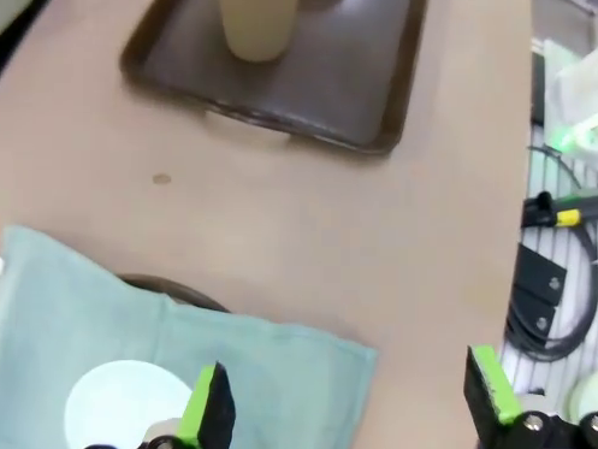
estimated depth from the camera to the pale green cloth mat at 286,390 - 13.6 inches
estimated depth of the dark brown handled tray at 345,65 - 17.6 inches
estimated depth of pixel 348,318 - 15.1 inches
